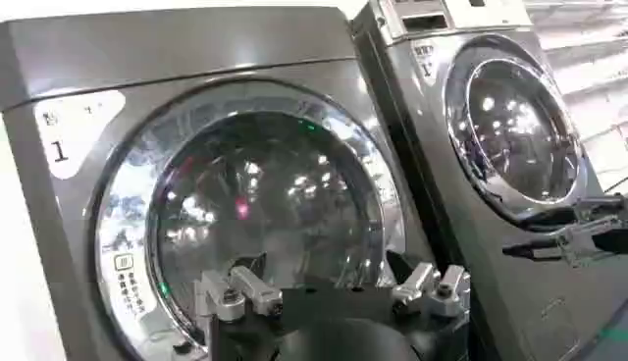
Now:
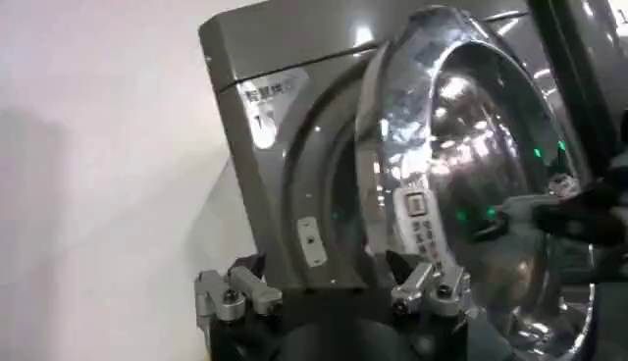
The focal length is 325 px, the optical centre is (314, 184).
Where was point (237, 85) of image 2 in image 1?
[32, 105]
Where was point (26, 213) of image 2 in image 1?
out of view
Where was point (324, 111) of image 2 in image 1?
[141, 138]
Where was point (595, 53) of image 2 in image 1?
[408, 98]
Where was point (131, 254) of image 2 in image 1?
out of view
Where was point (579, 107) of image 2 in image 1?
[401, 142]
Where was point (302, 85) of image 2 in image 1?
[117, 111]
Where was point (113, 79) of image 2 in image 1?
out of view
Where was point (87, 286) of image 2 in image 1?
out of view
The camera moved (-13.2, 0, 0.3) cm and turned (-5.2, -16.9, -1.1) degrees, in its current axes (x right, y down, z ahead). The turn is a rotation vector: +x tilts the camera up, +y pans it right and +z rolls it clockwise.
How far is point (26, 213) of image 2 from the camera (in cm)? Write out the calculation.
Same point in image 1: out of view, so can't triangulate
Depth ≈ 103.9 cm
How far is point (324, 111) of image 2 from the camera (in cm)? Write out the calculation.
Same point in image 1: (141, 138)
Lens distortion: small
Without the rotation = (141, 138) rotated by (5.2, 16.9, 1.1) degrees = (249, 111)
Parallax in x = 249 - 324 = -75 px
Pixels from centre = 249 - 314 = -65 px
Depth = (focal length × move right - pixels from centre × move ahead) / parallax = (325 × (-13.2) - (-65) × 0.3) / (-75) = (-4290 - (-19.5)) / (-75) = -4270.5 / (-75) = 56.9 cm
